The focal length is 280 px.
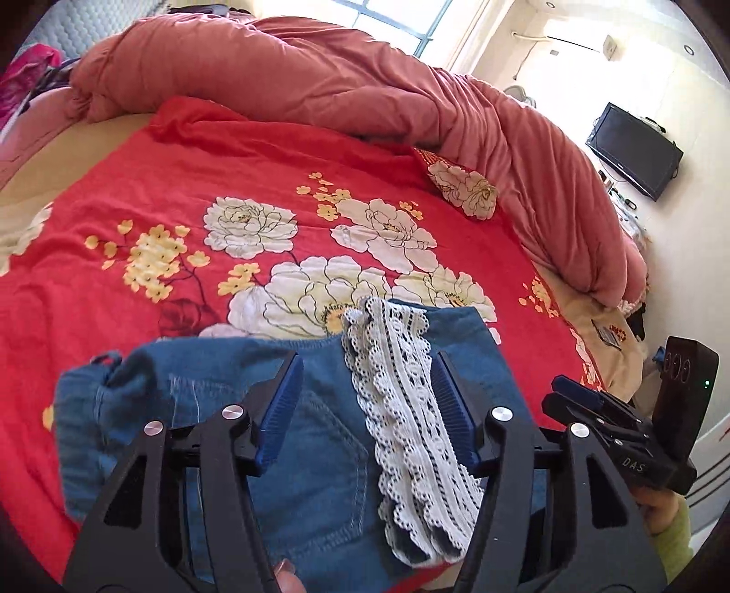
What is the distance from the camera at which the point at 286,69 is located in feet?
1.31

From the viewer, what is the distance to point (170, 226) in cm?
23.8

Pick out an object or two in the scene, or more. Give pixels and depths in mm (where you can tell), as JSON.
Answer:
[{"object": "red flowered bedspread", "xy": [183, 192], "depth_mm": 277}, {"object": "bunched salmon-pink duvet", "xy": [365, 87], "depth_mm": 471}, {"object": "black TV", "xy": [634, 151]}]

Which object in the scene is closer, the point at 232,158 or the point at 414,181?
the point at 232,158

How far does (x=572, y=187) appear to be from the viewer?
46.8 centimetres

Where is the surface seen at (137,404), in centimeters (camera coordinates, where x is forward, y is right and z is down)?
(9.1, -10.6, 5.3)

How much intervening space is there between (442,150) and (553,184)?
0.27 metres

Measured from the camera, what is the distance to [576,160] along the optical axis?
0.45 meters

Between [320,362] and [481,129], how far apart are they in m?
0.62

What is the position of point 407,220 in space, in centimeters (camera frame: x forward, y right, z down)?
(43.4, 6.9, -11.3)

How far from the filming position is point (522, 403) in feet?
0.74

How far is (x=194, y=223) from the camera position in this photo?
0.26 metres

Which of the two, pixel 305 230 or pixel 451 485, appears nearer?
pixel 451 485

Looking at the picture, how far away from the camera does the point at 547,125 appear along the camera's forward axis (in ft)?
1.58

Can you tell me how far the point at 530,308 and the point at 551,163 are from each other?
0.37 meters

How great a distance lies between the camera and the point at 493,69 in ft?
7.05

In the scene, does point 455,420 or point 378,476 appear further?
point 378,476

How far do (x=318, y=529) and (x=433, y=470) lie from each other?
7.9cm
